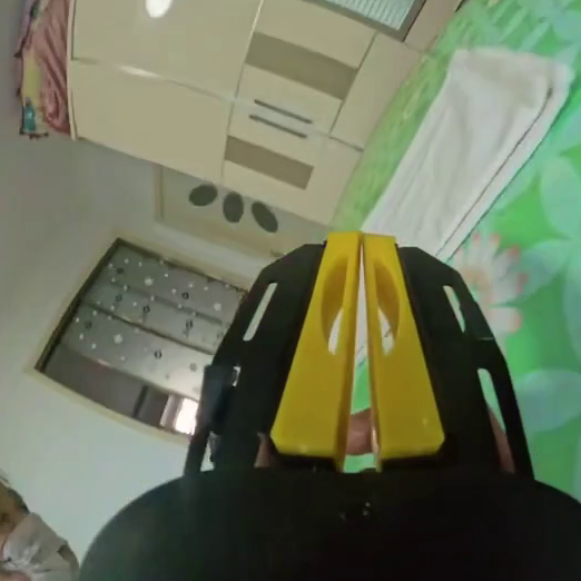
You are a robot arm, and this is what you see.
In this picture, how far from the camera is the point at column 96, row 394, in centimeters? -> 247.3 centimeters
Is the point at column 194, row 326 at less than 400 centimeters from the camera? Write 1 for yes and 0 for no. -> 1
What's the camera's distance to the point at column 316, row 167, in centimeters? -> 151.0 centimeters
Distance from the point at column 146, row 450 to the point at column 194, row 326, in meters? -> 1.195 meters
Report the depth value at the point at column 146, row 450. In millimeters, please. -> 2273 millimeters
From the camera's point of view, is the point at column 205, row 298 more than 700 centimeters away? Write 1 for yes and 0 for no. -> 0
